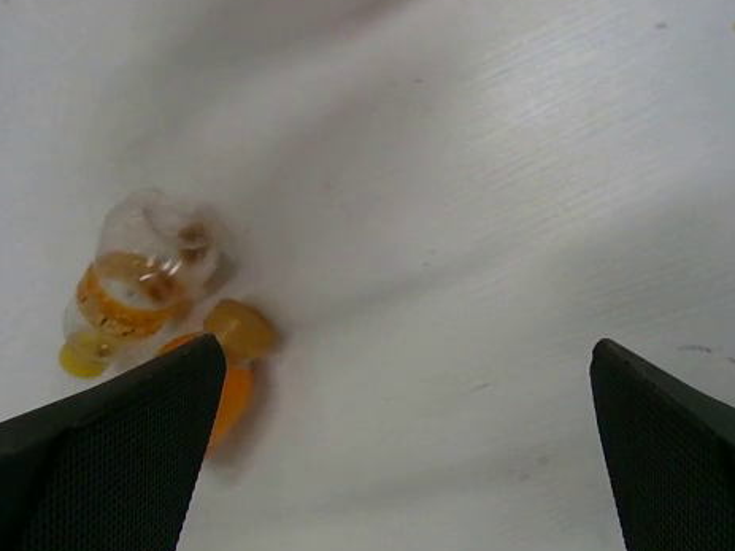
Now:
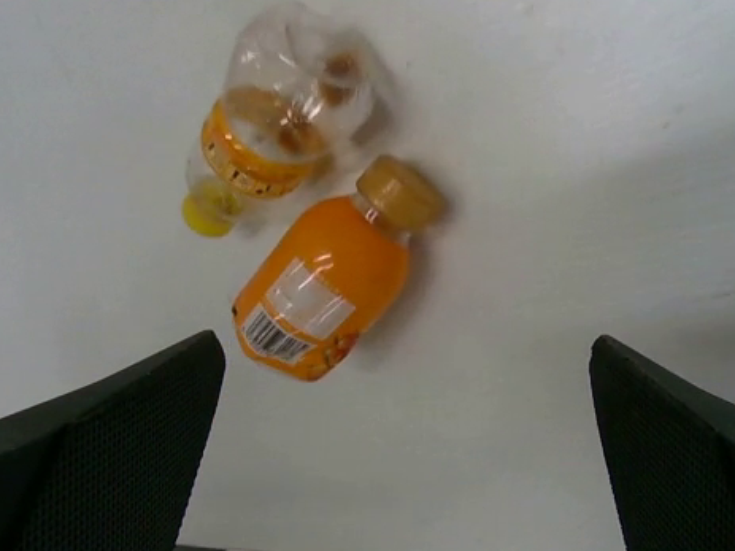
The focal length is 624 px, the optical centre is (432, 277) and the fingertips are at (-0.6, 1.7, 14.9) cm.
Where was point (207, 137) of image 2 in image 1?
[81, 293]
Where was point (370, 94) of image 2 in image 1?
[218, 253]
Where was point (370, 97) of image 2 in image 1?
[218, 256]
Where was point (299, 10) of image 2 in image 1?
[156, 195]
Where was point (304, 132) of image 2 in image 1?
[167, 285]
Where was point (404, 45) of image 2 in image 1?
[244, 216]
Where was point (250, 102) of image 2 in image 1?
[119, 265]
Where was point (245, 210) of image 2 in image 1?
[116, 351]
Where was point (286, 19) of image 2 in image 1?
[146, 202]
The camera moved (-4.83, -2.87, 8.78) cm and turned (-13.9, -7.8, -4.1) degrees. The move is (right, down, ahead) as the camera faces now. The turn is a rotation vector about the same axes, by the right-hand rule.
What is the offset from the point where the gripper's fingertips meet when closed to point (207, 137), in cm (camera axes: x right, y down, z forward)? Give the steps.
In image 1: (81, 293)
Lens distortion: small, but the parallax is too slight for a reliable depth
Depth by eye ≈ 31.2 cm
Right of the camera = (x − centre x) × depth ÷ focal length = (207 − 432) × 31.2 ÷ 624 = -11.2 cm
Down from the camera = (y − centre y) × depth ÷ focal length = (137 − 277) × 31.2 ÷ 624 = -7.0 cm
Offset = (right, down, depth) − fingertips = (-11.2, -7.0, 31.2) − (-0.6, 1.7, 14.9) = (-10.6, -8.7, 16.3) cm
Would the fingertips close on that exact spot? no
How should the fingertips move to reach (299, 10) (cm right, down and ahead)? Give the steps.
In image 1: (156, 195)
Lens distortion: small
Without the rotation = (156, 195) rotated by (13.9, 7.8, 4.1) degrees = (250, 24)
Shift in x = 250 − 299 = -49 px
Pixels from centre = 250 − 432 = -182 px
Depth = (focal length × move right − pixels from centre × move ahead) ÷ shift = (624 × (-4.83) − (-182) × 8.78) ÷ (-49) = (-3013.92 − (-1597.96)) ÷ (-49) = -1415.96 ÷ (-49) = 28.9 cm
Right of the camera ≈ -6.2 cm
Down from the camera ≈ -12.5 cm
Offset = (right, down, depth) − fingertips = (-6.2, -12.5, 28.9) − (-0.6, 1.7, 14.9) = (-5.6, -14.2, 14.0) cm
Would the fingertips close on that exact spot? no
